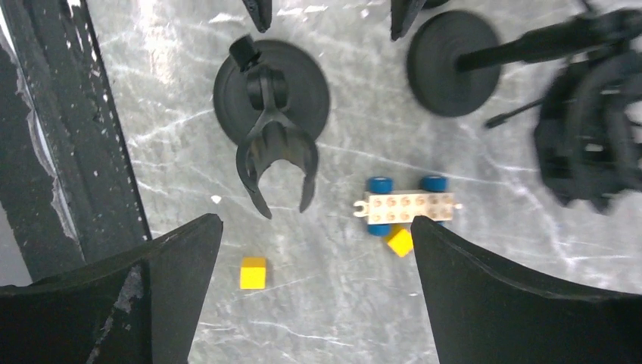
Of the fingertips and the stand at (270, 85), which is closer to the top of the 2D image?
The stand at (270, 85)

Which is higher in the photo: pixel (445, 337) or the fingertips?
The fingertips

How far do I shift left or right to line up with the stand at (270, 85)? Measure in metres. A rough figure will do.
Left by 0.02m

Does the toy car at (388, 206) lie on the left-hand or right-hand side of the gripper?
Right

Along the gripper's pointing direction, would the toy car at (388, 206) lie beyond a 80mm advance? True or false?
True

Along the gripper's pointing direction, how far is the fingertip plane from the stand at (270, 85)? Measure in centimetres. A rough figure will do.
5cm

